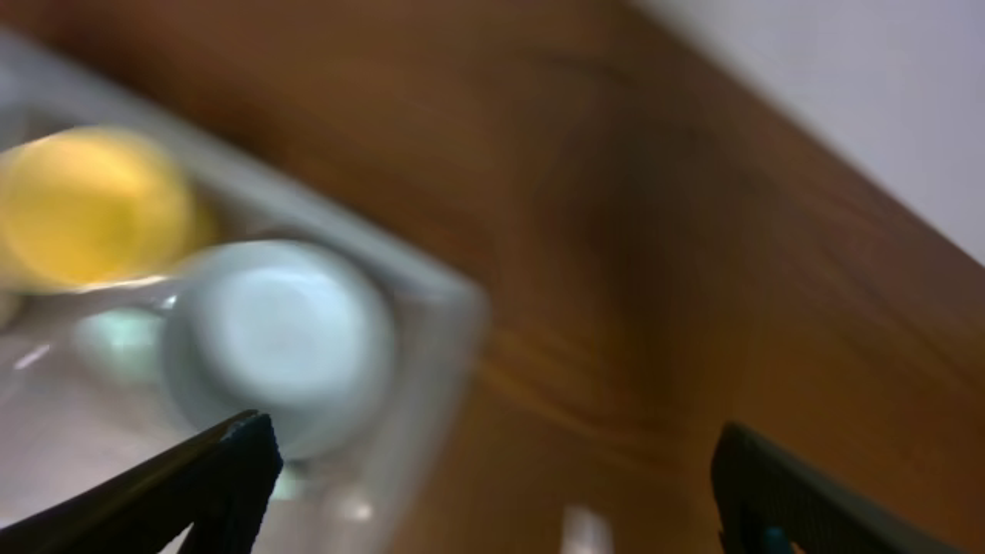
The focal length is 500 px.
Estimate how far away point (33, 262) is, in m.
0.223
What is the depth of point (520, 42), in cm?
38.5
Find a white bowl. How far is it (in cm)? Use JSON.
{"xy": [279, 347], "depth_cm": 32.9}
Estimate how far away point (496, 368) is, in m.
0.369
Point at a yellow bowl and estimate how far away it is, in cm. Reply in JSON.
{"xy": [97, 202], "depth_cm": 23.7}
